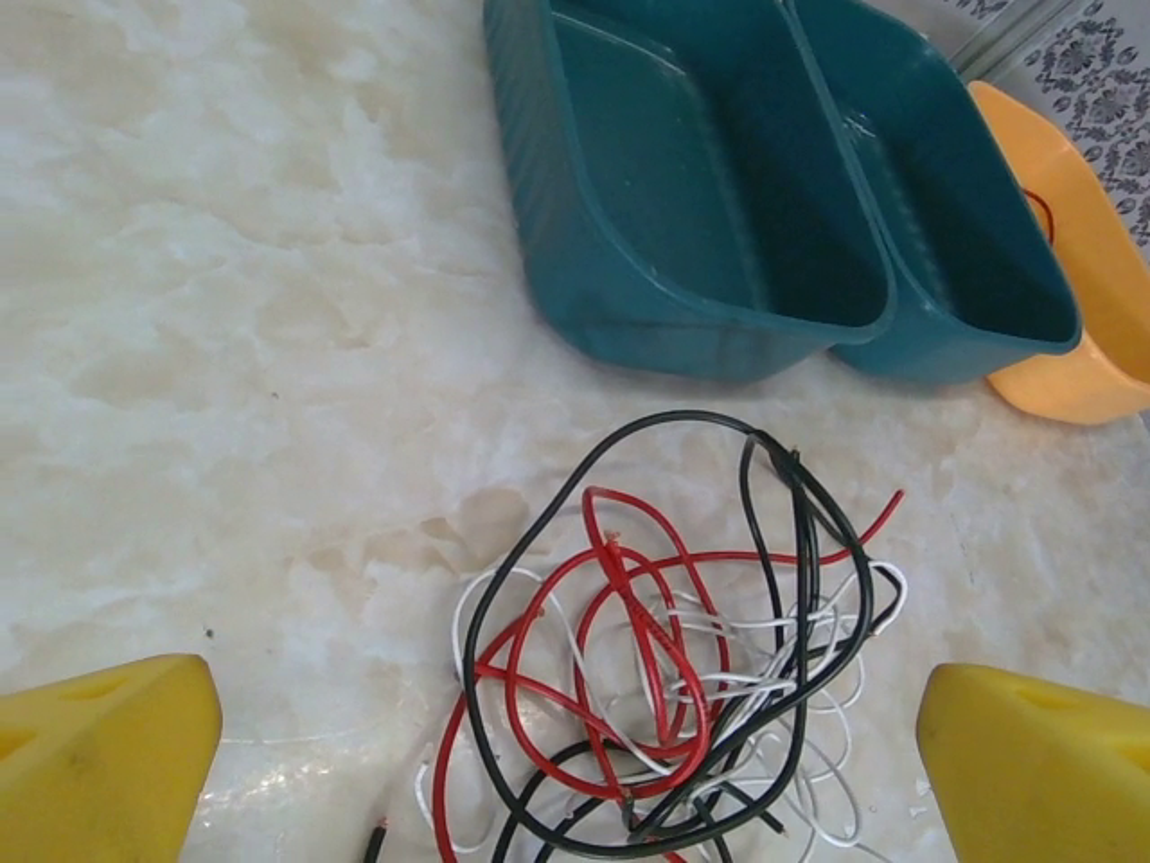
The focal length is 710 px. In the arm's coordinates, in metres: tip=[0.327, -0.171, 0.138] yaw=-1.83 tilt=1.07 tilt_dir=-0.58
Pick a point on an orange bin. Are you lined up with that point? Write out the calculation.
Orange bin: at (1091, 385)
Spot straight below the gripper: (333, 766)
Gap right in the picture ≈ 0.389 m
Gap up in the picture ≈ 0.218 m
Picture right, in the arm's axes = (cos(yaw), sin(yaw)) = (cos(-1.83), sin(-1.83)) = (-0.256, -0.967)
Picture up, in the arm's axes = (-sin(yaw), cos(yaw)) = (0.967, -0.256)
Move = gap right × picture right + gap up × picture up = 0.389 × (-0.256, -0.967) + 0.218 × (0.967, -0.256) = (0.111, -0.432) m
Target = tip + move = (0.327, -0.171) + (0.111, -0.432) = (0.438, -0.603) m
Length of the move = √(0.111² + (-0.432)²) = 0.446 m
Lined up (within 0.02 m)? 0.446 ≥ 0.02, so no
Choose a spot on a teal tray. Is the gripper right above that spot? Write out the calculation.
Teal tray: at (701, 241)
Spot straight below the gripper: (333, 766)
Gap right in the picture ≈ 0.138 m
Gap up in the picture ≈ 0.247 m
Picture right, in the arm's axes = (cos(yaw), sin(yaw)) = (cos(-1.83), sin(-1.83)) = (-0.256, -0.967)
Picture up, in the arm's axes = (-sin(yaw), cos(yaw)) = (0.967, -0.256)
Move = gap right × picture right + gap up × picture up = 0.138 × (-0.256, -0.967) + 0.247 × (0.967, -0.256) = (0.204, -0.197) m
Target = tip + move = (0.327, -0.171) + (0.204, -0.197) = (0.531, -0.368) m
Length of the move = √(0.204² + (-0.197)²) = 0.284 m
Lined up (within 0.02 m)? 0.284 ≥ 0.02, so no
